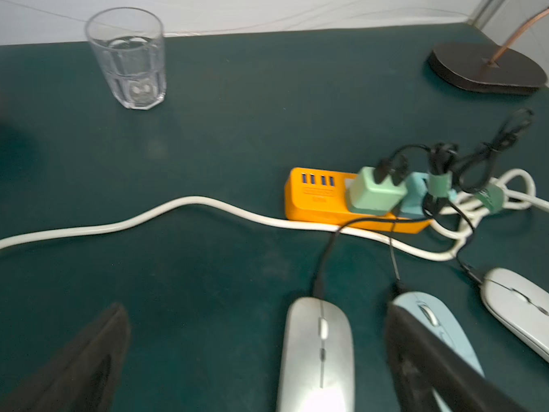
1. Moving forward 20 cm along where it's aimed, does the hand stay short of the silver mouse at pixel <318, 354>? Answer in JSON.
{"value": false}
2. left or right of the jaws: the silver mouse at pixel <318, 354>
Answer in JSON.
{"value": "right"}
